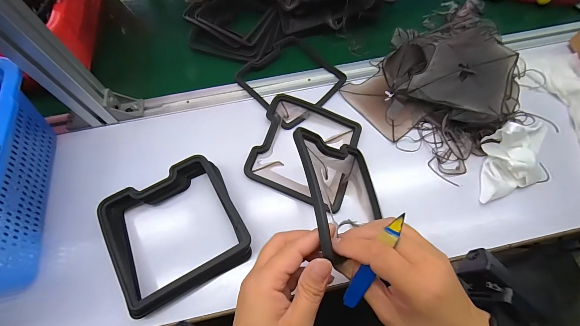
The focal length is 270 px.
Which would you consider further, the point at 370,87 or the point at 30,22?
the point at 370,87

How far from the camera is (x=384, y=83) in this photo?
44.6 cm

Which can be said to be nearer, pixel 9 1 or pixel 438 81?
pixel 9 1

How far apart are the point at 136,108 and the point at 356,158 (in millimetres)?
357

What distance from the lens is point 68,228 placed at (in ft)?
1.238

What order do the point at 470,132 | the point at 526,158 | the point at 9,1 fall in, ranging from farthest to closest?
the point at 470,132 > the point at 526,158 > the point at 9,1

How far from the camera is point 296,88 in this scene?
446 millimetres

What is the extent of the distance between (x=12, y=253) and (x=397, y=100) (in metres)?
0.540

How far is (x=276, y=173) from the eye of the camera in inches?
14.99

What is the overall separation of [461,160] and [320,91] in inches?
9.08

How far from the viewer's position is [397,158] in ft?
1.272

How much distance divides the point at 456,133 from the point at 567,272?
386mm

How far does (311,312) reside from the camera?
0.203m

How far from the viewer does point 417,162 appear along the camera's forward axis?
382 millimetres

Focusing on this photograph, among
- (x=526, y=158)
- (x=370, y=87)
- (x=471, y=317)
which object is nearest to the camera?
(x=471, y=317)

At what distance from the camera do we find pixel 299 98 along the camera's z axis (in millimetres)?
422

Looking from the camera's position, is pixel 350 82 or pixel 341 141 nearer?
pixel 341 141

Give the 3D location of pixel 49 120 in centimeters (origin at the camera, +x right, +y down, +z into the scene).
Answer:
(-36.0, -6.4, 39.8)

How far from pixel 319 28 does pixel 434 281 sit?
1.552 feet

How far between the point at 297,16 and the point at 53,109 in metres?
0.432

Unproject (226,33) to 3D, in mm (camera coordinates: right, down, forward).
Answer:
(-121, -246, 503)

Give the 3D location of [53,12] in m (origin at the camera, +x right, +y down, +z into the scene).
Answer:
(-0.338, -0.214, 0.380)

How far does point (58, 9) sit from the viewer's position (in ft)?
1.274
